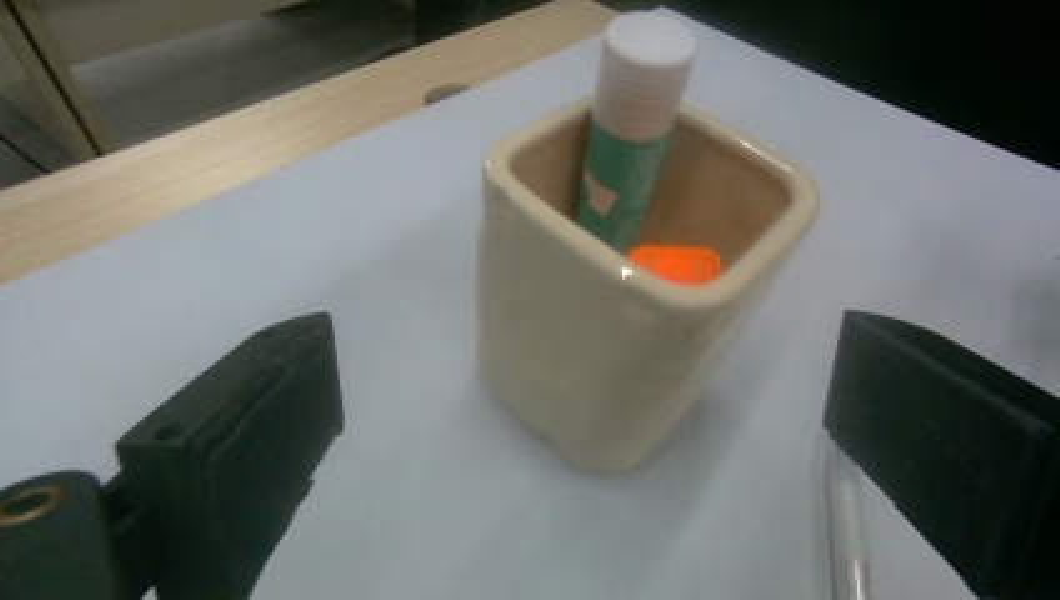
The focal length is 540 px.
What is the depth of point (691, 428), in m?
0.228
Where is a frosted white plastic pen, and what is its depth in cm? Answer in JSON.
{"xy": [841, 523], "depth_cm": 20.4}
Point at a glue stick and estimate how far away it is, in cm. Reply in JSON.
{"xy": [648, 43], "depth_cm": 14.5}
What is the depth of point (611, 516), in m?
0.201
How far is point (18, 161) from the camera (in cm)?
123.7
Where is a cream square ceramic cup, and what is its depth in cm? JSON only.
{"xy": [606, 341], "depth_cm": 14.4}
